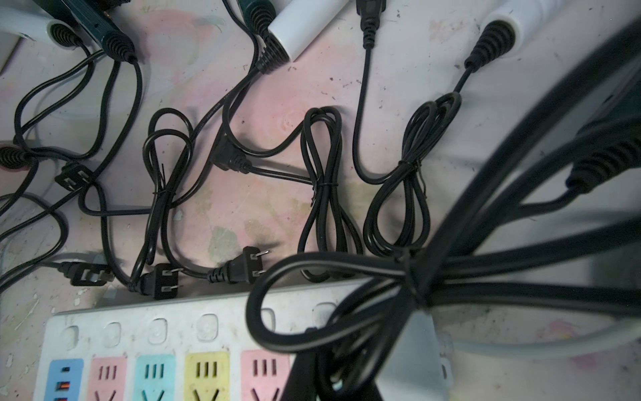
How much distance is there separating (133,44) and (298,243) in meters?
0.35

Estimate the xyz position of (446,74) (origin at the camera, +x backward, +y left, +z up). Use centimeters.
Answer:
(-18.6, -10.3, 10.2)

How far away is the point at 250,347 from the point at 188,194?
146 millimetres

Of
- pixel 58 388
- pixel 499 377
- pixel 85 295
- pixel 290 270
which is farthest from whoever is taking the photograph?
pixel 85 295

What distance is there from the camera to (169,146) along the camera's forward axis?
243 mm

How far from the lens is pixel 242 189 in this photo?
208 millimetres

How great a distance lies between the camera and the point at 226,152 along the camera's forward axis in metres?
0.20

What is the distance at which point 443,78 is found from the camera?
0.19m

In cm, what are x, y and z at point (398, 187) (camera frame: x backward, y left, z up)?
(-17.4, -5.9, 1.3)

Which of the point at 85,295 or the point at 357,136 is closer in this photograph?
the point at 357,136

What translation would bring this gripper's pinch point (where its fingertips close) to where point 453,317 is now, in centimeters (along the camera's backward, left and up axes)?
(-5.2, -8.6, -1.7)

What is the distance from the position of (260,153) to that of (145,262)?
13.3 centimetres

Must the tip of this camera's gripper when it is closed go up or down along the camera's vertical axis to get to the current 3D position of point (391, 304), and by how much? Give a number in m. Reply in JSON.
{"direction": "up", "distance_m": 0.021}

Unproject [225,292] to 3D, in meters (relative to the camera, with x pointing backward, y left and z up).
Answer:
(-0.188, 0.081, -0.067)

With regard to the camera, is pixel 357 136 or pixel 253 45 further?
pixel 253 45

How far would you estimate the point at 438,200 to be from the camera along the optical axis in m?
0.17

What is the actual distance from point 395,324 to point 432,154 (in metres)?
0.14

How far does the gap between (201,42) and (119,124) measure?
0.443 feet

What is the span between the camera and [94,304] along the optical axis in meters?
0.22

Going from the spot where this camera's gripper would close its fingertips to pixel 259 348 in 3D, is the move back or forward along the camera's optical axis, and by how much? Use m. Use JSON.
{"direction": "forward", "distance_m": 0.044}

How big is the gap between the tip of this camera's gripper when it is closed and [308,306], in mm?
41

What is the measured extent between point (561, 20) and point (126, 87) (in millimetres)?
447

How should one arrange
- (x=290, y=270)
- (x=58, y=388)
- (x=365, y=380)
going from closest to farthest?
1. (x=365, y=380)
2. (x=290, y=270)
3. (x=58, y=388)

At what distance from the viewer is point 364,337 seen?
0.243ft

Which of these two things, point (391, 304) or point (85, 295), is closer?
point (391, 304)

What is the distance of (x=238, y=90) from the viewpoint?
212 millimetres

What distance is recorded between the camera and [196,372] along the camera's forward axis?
0.14 metres
